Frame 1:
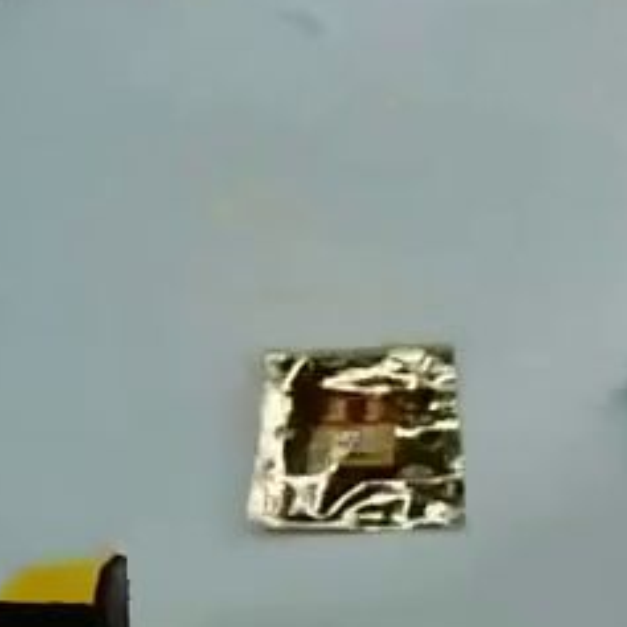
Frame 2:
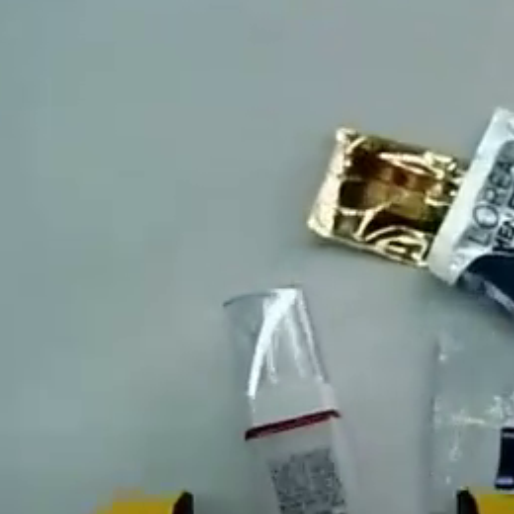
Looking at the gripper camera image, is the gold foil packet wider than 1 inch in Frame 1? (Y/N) Y
